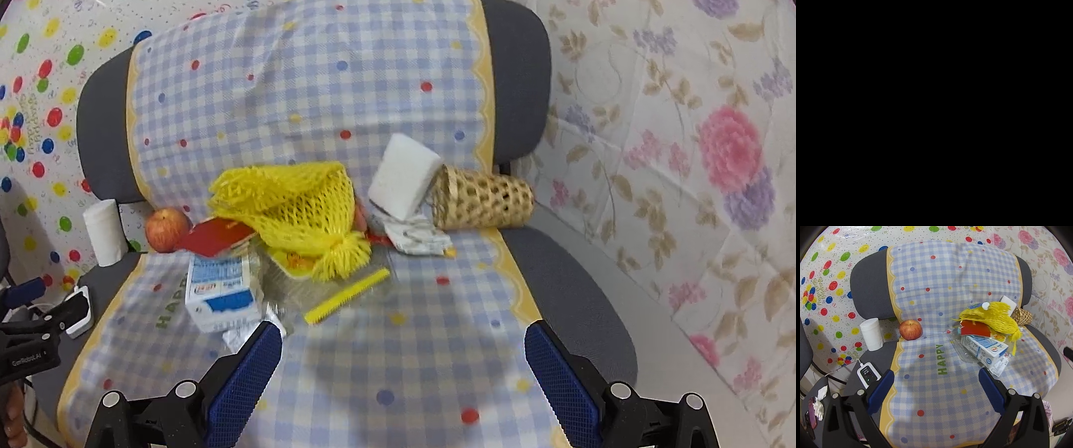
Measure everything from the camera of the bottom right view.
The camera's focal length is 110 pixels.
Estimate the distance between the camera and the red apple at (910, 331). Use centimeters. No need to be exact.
The camera sees the red apple at (910, 331) at a depth of 35 centimetres.
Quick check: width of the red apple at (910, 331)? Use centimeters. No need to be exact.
To fit around the red apple at (910, 331), the fingers should spread 8 centimetres.
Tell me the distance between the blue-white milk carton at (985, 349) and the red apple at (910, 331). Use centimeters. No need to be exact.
As the crow flies, the blue-white milk carton at (985, 349) to the red apple at (910, 331) is 24 centimetres.
